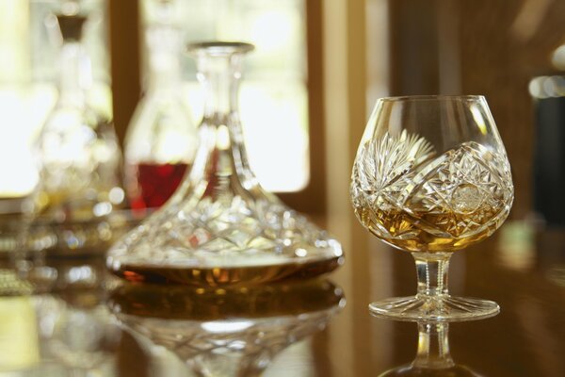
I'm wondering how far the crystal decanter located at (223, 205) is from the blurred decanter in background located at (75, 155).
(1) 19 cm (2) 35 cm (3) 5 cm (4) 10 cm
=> (2)
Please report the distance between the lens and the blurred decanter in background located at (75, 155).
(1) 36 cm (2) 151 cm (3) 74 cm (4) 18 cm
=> (2)
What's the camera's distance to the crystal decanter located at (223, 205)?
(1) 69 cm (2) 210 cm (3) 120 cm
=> (3)
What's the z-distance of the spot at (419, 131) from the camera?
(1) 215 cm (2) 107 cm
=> (2)
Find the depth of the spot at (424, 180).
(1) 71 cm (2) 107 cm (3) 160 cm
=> (2)
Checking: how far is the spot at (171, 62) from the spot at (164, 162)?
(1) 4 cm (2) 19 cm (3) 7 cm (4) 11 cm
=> (4)
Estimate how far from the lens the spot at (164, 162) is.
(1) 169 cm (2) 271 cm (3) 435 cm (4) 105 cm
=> (1)
